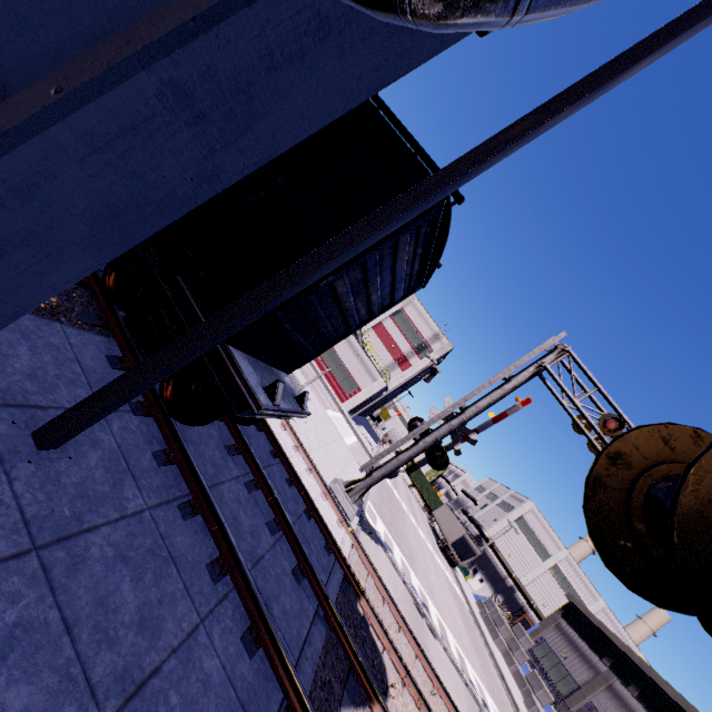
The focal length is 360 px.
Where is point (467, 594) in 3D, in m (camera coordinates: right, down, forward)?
(11.44, 24.42, 36.44)

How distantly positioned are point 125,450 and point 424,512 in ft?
215

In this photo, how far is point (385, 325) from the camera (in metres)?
45.8

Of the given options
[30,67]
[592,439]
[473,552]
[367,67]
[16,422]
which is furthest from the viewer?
[473,552]

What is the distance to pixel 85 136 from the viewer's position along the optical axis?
184cm

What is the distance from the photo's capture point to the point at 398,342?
148 feet

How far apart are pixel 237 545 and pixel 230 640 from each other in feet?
4.05

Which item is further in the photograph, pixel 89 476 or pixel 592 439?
pixel 592 439

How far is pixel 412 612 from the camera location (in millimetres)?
12570

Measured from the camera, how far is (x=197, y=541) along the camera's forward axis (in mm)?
4211

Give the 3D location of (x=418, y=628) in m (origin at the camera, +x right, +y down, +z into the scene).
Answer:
(2.14, 9.26, 12.12)

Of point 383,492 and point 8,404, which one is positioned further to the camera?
point 383,492

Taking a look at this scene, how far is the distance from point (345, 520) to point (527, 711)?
25.6 m

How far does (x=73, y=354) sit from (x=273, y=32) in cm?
406

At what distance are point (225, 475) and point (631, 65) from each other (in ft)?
23.0

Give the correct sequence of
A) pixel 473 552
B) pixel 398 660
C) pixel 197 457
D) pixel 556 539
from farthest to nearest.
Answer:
pixel 556 539
pixel 473 552
pixel 398 660
pixel 197 457

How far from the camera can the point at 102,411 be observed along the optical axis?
10.2 ft

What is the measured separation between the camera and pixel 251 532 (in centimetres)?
545

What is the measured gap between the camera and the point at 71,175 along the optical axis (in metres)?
1.96

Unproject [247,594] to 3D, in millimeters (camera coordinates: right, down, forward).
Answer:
(-1302, 2865, 4273)

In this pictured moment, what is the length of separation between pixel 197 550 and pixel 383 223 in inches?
162

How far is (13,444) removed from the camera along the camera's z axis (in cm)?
290

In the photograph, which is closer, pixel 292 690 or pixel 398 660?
pixel 292 690
